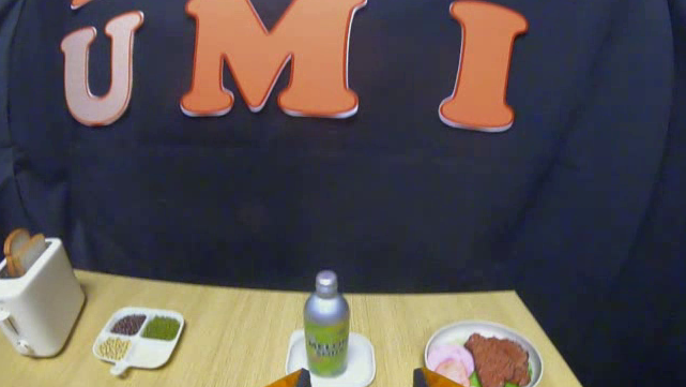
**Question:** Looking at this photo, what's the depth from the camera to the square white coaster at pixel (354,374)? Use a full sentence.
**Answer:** In this image, the depth of the square white coaster at pixel (354,374) is roughly 45.8 centimetres.

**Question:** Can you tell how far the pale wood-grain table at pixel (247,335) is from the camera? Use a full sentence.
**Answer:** Relative to the camera, the pale wood-grain table at pixel (247,335) sits at a depth of 55.4 centimetres.

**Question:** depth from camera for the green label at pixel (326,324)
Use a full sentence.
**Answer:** The camera depth at the green label at pixel (326,324) is 41.0 centimetres.

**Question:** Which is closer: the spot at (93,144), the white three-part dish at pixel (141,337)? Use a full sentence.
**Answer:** Between the spot at (93,144) and the white three-part dish at pixel (141,337), the one more in the foreground is the white three-part dish at pixel (141,337).

